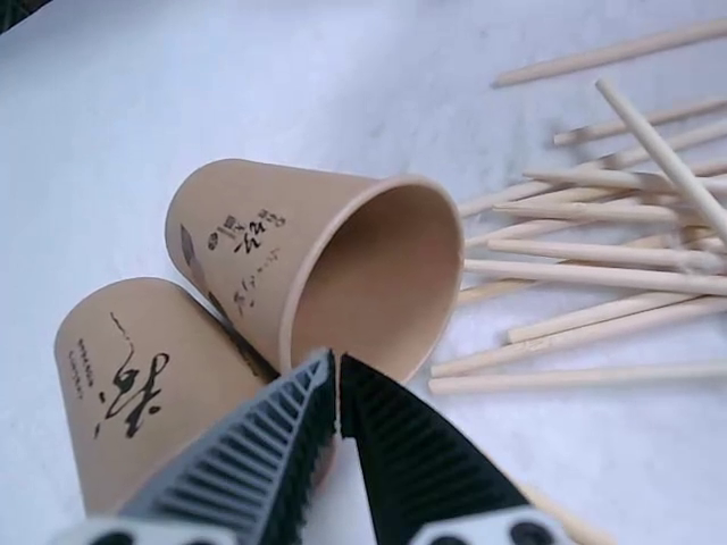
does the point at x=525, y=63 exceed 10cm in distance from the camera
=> yes
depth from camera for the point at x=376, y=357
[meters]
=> 0.181m
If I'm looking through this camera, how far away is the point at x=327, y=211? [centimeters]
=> 12.3cm
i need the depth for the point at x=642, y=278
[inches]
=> 6.7in
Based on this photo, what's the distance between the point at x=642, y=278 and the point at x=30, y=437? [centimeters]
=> 26.5cm
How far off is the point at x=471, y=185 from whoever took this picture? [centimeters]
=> 20.6cm
